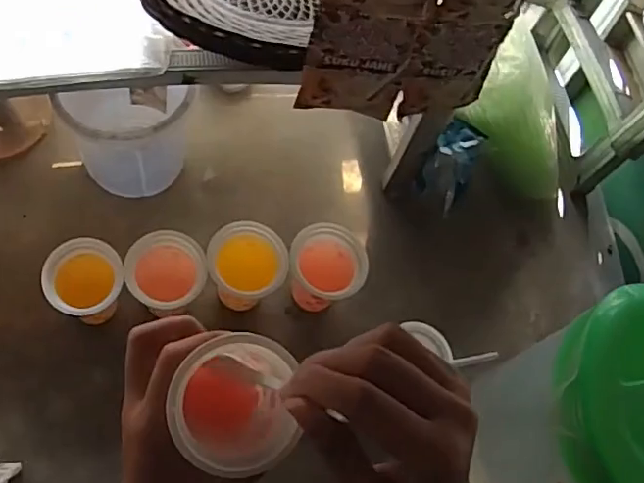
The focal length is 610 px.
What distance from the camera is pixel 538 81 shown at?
61.8 cm

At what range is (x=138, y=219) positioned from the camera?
0.630 meters

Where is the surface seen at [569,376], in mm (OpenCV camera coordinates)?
(177, 80, 386)

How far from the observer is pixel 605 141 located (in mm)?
689

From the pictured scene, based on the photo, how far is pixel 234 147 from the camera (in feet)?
2.208

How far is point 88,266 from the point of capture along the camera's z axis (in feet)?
1.634

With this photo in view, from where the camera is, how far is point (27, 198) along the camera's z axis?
603 millimetres

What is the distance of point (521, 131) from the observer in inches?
24.53

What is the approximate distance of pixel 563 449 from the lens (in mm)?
385

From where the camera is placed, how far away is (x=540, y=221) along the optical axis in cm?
73.7
